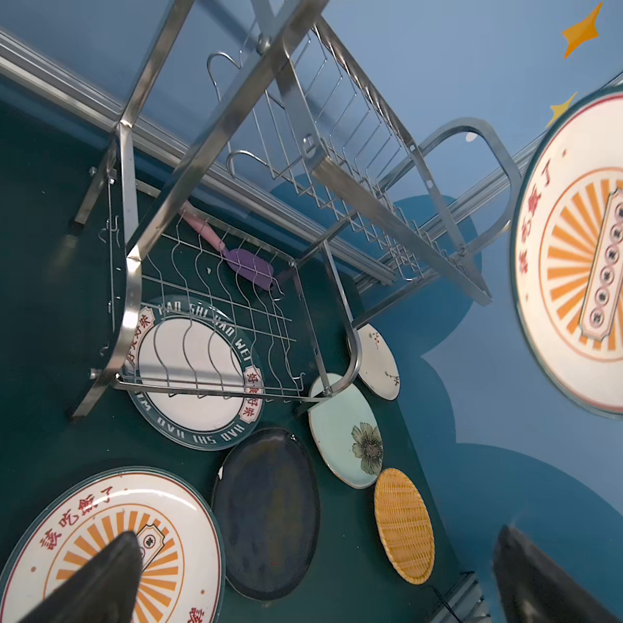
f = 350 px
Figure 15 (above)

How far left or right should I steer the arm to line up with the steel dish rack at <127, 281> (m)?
left 0.140
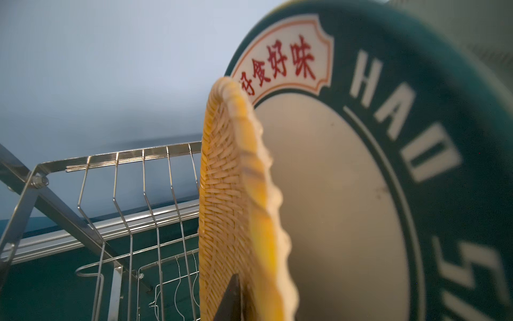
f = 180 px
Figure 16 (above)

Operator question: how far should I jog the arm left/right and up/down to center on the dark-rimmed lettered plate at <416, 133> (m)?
right 0.047, up 0.075
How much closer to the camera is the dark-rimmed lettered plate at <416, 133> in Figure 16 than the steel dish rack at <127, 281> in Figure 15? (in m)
0.214
